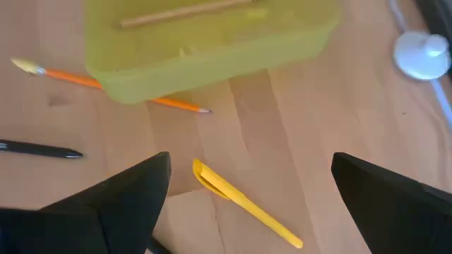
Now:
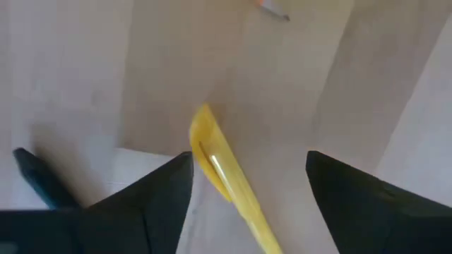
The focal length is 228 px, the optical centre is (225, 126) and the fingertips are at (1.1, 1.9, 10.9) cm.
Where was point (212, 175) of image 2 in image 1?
[211, 187]
